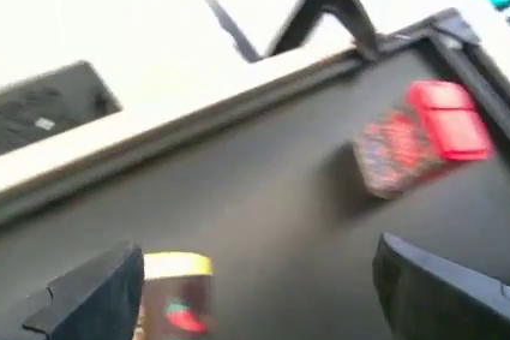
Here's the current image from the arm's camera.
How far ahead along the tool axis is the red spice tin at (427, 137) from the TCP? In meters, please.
0.182 m.
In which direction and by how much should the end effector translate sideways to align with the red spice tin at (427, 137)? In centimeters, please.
Right: 14.0 cm.
